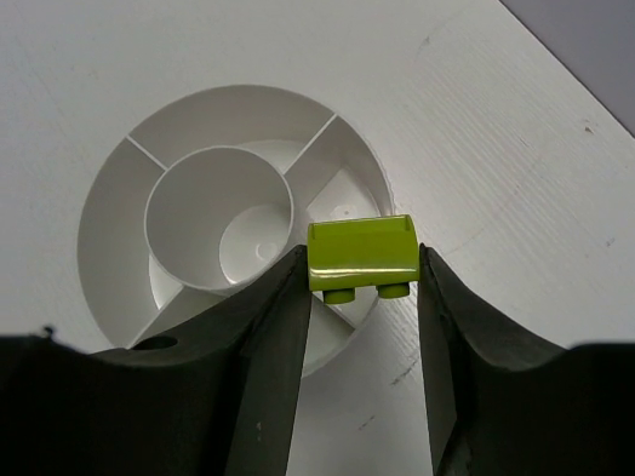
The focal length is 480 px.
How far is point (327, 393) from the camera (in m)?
0.290
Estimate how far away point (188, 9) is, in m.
0.358
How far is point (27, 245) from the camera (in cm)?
31.1
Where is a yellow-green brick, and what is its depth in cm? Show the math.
Location: (360, 251)
Endpoints: (359, 219), (365, 286)
Apparent size = sqrt((365 - 359)^2 + (286 - 219)^2) = 67 px
Actual size ≈ 2.1 cm
Distance = focal length * actual size / apparent size = 480 * 2.1 / 67 = 15.0 cm
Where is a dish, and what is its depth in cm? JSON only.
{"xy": [104, 225], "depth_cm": 23.6}
